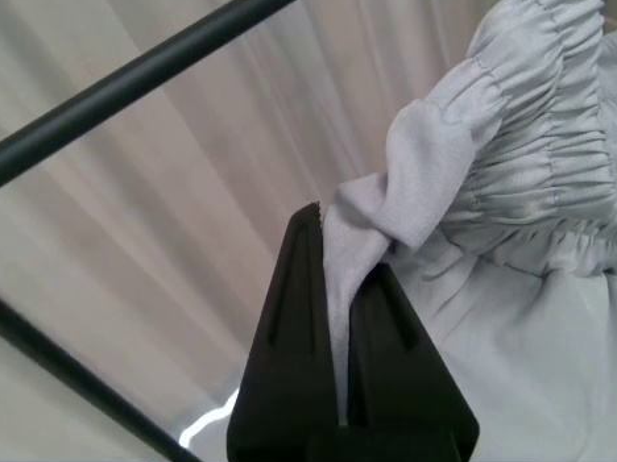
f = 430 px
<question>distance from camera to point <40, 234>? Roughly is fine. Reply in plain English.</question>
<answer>Around 36in.</answer>
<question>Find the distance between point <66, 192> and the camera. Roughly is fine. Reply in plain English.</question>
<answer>37in from the camera.</answer>
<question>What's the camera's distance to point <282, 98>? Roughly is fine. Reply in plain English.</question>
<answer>The depth is 43in.</answer>
